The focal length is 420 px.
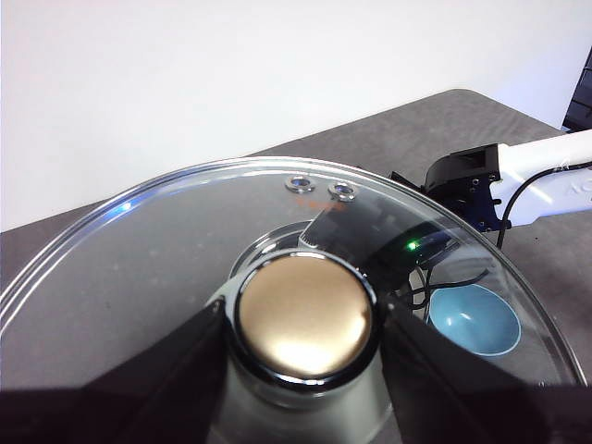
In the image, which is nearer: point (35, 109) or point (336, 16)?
point (35, 109)

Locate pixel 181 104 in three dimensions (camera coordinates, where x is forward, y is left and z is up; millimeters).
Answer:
(838, 240, 234)

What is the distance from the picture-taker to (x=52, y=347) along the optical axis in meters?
0.161

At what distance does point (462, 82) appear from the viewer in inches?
48.53

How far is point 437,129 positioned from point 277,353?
40.62 inches

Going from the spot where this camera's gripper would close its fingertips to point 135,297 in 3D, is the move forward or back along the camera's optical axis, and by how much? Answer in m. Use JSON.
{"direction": "forward", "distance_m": 0.046}

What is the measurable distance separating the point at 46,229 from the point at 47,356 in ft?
2.471

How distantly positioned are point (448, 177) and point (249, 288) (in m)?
0.382

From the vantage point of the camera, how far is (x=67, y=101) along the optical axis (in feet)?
2.381

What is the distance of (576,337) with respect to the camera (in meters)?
0.586

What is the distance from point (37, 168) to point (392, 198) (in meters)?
0.759

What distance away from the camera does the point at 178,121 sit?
85.7 cm

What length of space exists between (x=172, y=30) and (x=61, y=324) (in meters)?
0.704

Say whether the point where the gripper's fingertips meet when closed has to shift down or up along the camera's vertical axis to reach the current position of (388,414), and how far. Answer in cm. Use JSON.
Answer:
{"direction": "down", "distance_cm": 3.5}

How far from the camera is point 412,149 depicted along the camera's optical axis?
3.208 feet

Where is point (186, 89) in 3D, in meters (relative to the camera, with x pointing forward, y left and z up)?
(0.824, 0.227, 0.261)

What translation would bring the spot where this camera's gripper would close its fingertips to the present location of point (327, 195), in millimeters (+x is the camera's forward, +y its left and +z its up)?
(87, -13, 41)

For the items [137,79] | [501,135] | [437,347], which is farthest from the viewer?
[501,135]

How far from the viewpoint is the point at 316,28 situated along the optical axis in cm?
89.1

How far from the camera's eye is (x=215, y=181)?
0.215 metres

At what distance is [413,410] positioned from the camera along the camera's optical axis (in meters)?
0.095

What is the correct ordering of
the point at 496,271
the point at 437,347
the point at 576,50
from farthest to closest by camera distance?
the point at 576,50
the point at 496,271
the point at 437,347

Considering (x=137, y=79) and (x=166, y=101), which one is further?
(x=166, y=101)

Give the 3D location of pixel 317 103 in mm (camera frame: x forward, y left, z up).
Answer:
(1012, -36, 288)

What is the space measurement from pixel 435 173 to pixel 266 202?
32.0 centimetres

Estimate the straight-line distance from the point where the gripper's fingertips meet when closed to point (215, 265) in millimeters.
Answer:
71

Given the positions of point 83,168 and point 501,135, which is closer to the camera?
point 83,168
